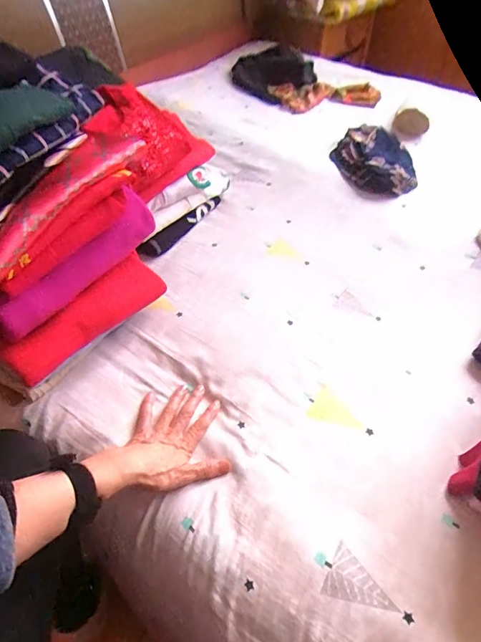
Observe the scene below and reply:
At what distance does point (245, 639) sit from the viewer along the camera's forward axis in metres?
0.428

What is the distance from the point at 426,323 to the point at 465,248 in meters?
0.197

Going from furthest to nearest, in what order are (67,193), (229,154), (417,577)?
(229,154), (67,193), (417,577)

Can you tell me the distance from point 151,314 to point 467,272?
1.862 ft

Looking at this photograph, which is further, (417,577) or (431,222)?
(431,222)

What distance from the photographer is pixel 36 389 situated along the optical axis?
1.875 ft

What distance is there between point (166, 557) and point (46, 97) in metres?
0.602

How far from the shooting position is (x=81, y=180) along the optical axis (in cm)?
52.1

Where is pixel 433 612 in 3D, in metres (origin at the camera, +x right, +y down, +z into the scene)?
(0.201, 0.304, 0.427)

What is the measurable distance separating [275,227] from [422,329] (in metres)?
0.345

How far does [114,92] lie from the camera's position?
693mm

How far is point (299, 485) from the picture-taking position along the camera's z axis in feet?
1.695

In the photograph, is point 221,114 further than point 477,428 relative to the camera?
Yes

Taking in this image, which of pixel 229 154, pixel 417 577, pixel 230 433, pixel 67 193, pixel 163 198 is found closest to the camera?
pixel 417 577

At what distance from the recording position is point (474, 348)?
2.139ft

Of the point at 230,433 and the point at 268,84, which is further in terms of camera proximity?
the point at 268,84

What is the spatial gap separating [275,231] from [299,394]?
1.213 ft

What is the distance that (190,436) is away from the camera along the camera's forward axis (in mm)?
551

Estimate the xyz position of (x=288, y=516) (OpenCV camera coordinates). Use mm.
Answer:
(57, 232, 486)

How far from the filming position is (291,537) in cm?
47.0

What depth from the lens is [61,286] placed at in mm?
571

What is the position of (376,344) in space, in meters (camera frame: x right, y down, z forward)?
(0.219, 0.037, 0.661)

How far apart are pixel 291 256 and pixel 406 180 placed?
330 millimetres
